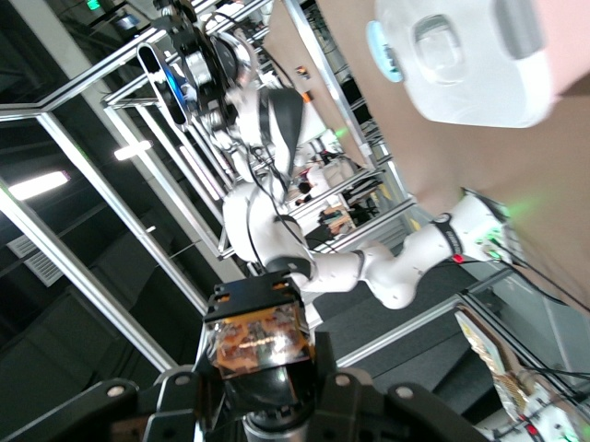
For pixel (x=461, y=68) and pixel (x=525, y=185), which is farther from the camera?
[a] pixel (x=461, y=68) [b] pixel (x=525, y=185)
b
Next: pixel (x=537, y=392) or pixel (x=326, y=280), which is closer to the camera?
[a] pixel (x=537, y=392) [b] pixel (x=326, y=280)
b
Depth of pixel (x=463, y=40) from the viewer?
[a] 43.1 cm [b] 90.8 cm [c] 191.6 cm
a
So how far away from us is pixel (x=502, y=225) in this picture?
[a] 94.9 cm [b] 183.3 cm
a
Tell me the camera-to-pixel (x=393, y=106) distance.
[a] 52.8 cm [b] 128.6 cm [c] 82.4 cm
b
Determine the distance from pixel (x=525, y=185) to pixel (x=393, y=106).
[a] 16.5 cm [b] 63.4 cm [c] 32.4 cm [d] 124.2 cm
b
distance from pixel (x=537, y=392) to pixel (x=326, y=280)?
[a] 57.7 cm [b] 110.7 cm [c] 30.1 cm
b
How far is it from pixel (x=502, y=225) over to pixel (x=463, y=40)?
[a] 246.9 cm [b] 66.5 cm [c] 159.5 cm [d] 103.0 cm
b
